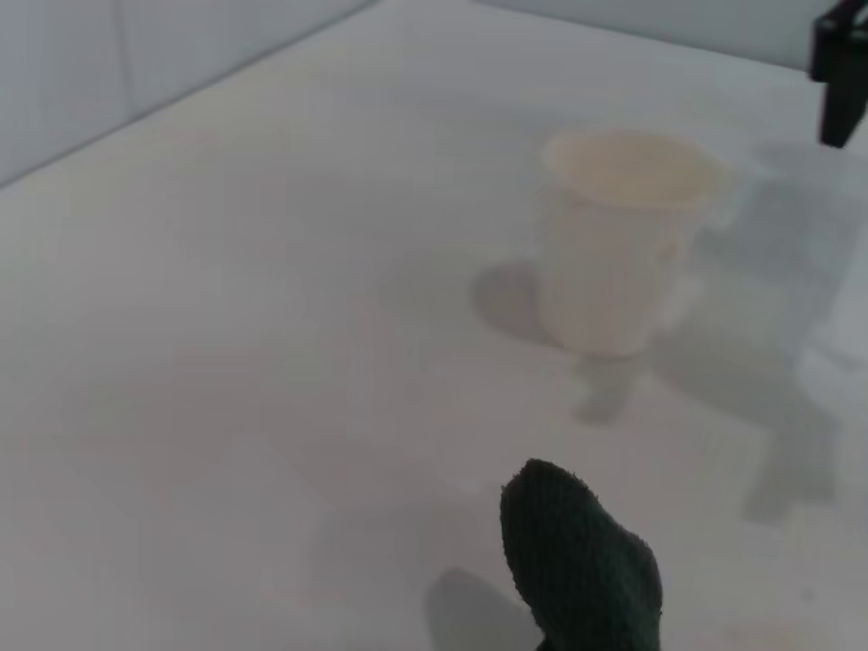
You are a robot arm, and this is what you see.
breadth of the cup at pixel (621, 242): 2.3 in
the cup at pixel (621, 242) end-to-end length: 3.7 in
